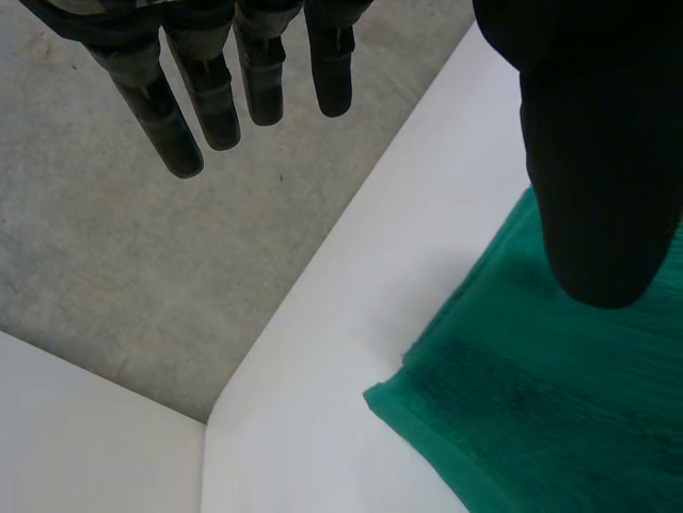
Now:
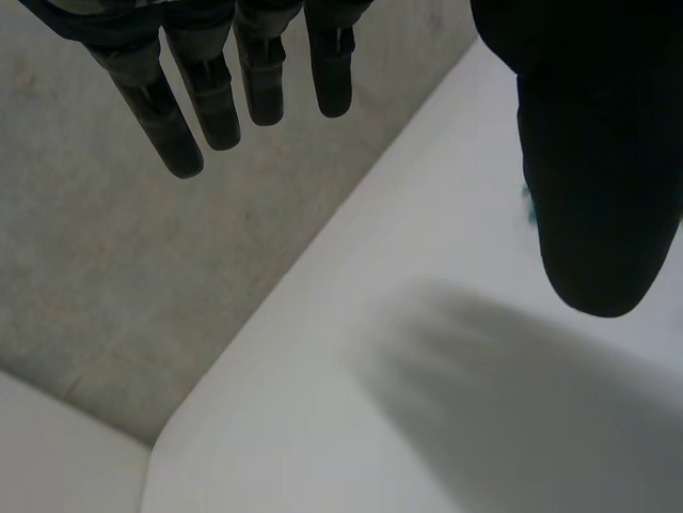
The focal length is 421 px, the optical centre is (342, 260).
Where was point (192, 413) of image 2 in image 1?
[243, 385]
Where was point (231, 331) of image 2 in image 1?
[274, 301]
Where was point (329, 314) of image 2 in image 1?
[384, 268]
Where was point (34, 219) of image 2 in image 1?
[67, 198]
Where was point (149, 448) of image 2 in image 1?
[204, 425]
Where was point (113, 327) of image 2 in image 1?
[156, 304]
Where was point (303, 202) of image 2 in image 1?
[339, 160]
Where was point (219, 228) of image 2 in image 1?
[253, 193]
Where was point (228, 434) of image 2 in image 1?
[287, 401]
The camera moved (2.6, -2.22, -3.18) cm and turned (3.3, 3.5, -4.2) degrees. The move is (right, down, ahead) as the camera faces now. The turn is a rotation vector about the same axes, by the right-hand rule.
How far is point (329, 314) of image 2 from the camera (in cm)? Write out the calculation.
In image 1: (384, 268)
Lens distortion: small
Without the rotation = (384, 268) rotated by (-3.3, -3.5, 4.2) degrees = (357, 294)
Disparity in x = 357 - 329 = 28 px
Pixels from centre = 357 - 342 = 15 px
Depth = (focal length * move right - pixels from centre * move ahead) / disparity = (421 * 2.6 - 15 * (-3.18)) / 28 = (1094.6 - (-47.7)) / 28 = 1142.3 / 28 = 40.8 cm
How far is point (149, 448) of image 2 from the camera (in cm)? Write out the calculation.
In image 1: (204, 425)
Lens distortion: small
Without the rotation = (204, 425) rotated by (-3.3, -3.5, 4.2) degrees = (158, 446)
Disparity in x = 158 - 149 = 9 px, too small to triangulate
Depth ~ 61.0 cm
